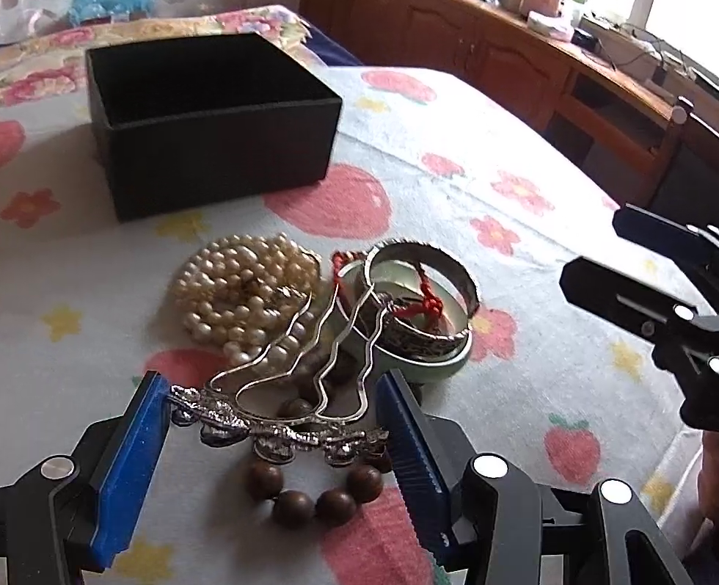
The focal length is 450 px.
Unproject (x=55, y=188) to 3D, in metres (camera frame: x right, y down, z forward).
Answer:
(-0.173, -0.059, 0.212)

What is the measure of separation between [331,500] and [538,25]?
150.5cm

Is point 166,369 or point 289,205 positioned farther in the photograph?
point 289,205

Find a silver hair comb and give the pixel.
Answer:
(278, 436)

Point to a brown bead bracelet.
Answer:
[312, 490]

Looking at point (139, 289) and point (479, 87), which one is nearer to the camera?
point (139, 289)

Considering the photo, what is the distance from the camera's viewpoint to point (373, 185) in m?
0.283

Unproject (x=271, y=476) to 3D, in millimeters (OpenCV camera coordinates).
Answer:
(-27, 61, 139)

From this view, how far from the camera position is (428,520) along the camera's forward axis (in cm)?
7.6

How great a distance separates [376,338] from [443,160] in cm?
20.3

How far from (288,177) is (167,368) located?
0.438 ft

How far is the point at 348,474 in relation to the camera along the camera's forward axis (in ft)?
0.493

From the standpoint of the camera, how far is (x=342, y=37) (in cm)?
186.7

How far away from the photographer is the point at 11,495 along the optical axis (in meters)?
0.053

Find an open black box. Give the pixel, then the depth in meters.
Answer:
[213, 120], 0.194 meters

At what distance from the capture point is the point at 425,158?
1.065ft

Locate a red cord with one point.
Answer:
(419,307)

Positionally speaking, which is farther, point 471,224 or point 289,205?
point 471,224

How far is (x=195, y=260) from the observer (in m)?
0.201

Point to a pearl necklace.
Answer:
[243,285]

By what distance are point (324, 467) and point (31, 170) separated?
24.1 centimetres

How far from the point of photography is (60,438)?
0.131 metres
